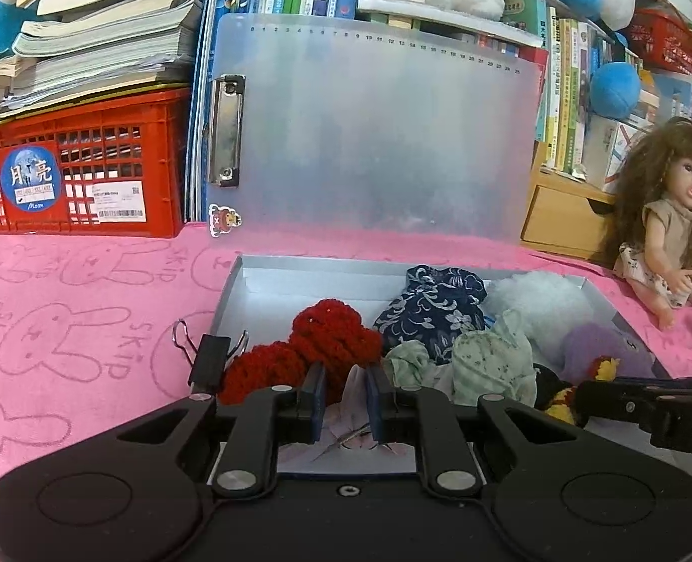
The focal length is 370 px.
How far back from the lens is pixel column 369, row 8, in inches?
About 11.4 inches.
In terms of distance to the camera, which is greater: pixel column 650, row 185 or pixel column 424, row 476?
Pixel column 650, row 185.
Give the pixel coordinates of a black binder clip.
column 210, row 362
